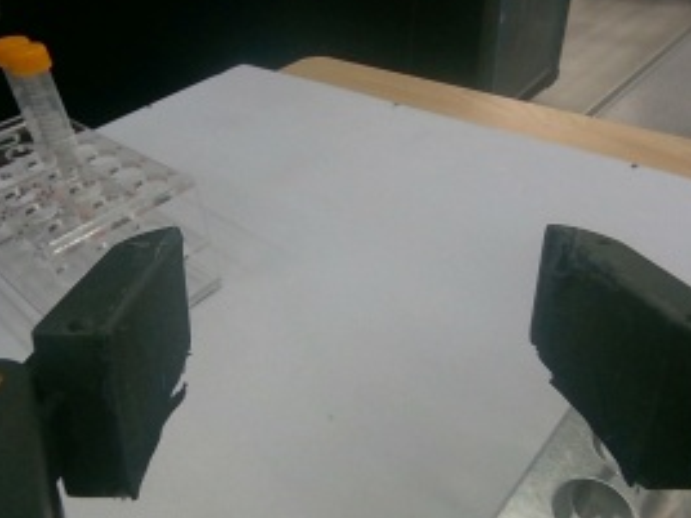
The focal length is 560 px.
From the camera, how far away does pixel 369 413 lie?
0.814ft

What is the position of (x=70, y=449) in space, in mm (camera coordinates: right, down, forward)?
(-35, 25, 70)

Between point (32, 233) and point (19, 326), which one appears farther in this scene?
point (19, 326)

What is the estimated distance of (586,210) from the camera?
0.357 meters

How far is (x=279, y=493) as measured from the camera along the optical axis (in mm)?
220

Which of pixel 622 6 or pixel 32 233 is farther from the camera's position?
pixel 622 6

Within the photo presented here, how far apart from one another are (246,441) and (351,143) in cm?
27.3

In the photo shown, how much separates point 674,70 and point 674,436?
8.666 ft

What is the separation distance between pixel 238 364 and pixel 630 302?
0.723 ft

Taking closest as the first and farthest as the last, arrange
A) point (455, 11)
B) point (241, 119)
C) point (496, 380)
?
point (496, 380) < point (241, 119) < point (455, 11)

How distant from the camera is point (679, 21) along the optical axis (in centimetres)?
272.0

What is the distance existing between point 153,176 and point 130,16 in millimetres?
750

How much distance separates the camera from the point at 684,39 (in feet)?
8.315

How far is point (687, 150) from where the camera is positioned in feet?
1.460

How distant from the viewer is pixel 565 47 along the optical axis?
2.542 metres

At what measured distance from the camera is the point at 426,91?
0.564 metres

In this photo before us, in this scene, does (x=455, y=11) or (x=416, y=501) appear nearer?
(x=416, y=501)

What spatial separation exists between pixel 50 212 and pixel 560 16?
198.5cm

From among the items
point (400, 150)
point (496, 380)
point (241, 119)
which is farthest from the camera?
point (241, 119)

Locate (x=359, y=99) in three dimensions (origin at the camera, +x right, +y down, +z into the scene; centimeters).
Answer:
(1.2, -14.5, 51.4)

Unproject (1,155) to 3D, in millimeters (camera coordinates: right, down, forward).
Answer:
(-199, -60, 315)

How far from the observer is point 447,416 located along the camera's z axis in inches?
9.64

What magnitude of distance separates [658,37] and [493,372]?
9.392 feet
